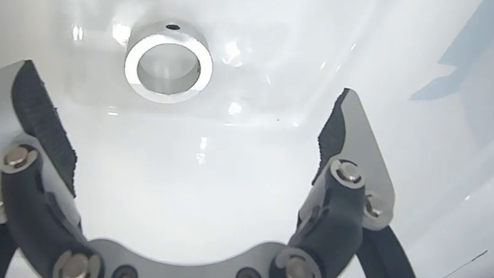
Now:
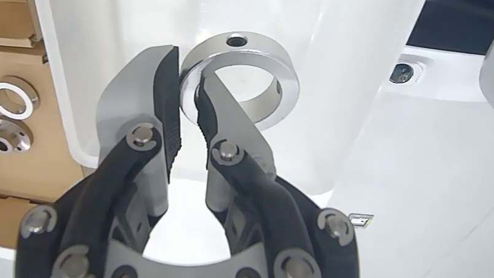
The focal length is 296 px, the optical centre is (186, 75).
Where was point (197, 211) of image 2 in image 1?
[151, 246]
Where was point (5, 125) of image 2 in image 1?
out of view
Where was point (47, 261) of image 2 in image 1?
on the gripper
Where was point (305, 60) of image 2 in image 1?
[322, 74]
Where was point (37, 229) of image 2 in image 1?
on the gripper
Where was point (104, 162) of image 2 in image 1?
on the gripper
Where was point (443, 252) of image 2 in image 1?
hidden
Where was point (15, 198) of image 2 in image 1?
out of view
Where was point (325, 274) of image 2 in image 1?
on the gripper
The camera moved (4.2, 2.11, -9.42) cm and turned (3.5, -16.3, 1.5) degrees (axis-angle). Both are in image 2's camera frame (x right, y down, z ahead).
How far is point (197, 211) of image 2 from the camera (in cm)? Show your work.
In image 1: (151, 246)
Lens distortion: small
Corrected for the turn = (151, 246) rotated by (-3.5, 16.3, -1.5) degrees = (241, 273)
Parallax in y = 273 - 211 = 62 px
Pixels from centre = 273 - 75 = 198 px
Depth = (focal length × move down - pixels from centre × move ahead) / parallax = (296 × 2.11 - 198 × (-9.42)) / 62 = (624.56 - (-1865.16)) / 62 = 2489.72 / 62 = 40.2 cm
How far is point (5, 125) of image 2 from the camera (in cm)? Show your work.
In image 1: out of view, so can't triangulate
Estimated depth ≈ 34.7 cm
